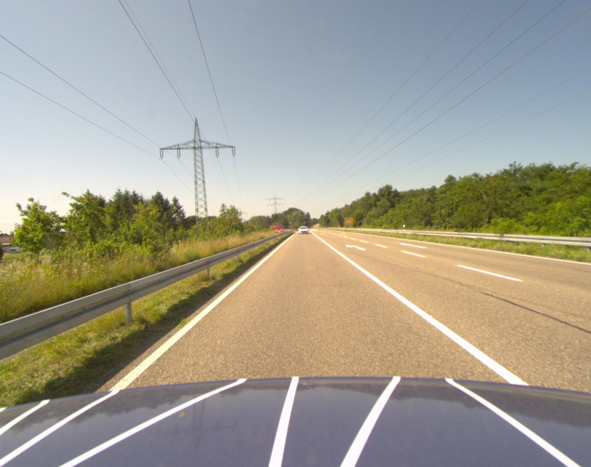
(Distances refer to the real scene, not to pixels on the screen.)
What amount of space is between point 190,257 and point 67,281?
762 cm

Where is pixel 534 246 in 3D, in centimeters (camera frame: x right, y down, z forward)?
(1086, 56, 1361)

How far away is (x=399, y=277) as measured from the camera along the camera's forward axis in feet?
29.9

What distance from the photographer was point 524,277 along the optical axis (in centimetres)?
851

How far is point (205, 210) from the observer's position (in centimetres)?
5991

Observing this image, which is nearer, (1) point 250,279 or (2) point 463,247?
(1) point 250,279

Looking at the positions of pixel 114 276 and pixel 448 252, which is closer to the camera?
pixel 114 276

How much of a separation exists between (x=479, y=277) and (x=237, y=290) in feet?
22.7

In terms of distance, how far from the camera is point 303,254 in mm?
17072

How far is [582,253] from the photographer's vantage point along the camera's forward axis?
10781mm

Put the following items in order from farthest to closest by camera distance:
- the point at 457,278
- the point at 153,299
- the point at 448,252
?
the point at 448,252, the point at 457,278, the point at 153,299

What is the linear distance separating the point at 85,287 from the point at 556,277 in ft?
43.2

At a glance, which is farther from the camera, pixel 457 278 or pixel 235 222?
pixel 235 222

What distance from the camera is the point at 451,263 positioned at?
1160cm

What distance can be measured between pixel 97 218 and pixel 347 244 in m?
17.0

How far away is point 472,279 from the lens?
8451 mm

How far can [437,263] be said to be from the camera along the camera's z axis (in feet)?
38.6

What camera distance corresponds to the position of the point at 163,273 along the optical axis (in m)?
12.9

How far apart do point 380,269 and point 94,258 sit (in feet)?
32.0

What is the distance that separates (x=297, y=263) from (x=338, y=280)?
13.8 ft

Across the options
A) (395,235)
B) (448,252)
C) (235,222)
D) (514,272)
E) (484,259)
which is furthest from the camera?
(235,222)

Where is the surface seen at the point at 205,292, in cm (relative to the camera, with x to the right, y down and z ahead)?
(-232, 149, 770)

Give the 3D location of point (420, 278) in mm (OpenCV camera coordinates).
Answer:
(3697, 1317, 8865)
